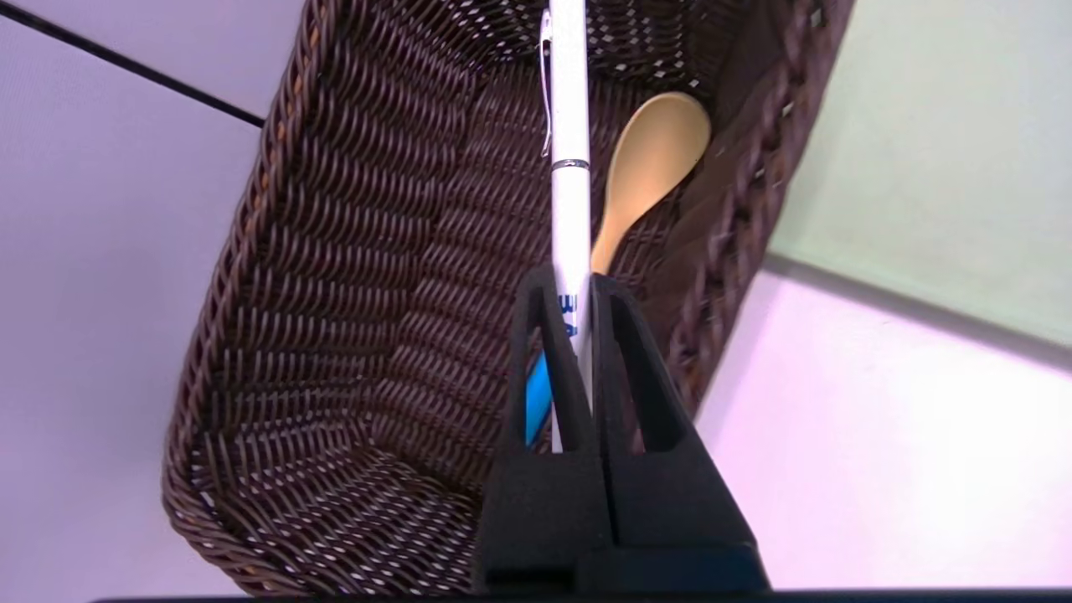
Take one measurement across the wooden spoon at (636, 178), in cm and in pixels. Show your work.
Physical span ≈ 3.0 cm
Endpoints: (611, 158), (662, 199)
Apparent span = √((662 - 611)² + (199 - 158)²) = 65 px
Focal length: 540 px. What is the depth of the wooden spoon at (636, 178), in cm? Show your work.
Depth = focal length · physical span / apparent span = 540 · 3.0 / 65 = 24.9 cm
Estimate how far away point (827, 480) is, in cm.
23.6
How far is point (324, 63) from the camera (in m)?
0.224
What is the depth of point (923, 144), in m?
0.229
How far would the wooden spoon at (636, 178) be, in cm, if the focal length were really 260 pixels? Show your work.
Depth = focal length · physical span / apparent span = 260 · 3.0 / 65 = 12.0 cm
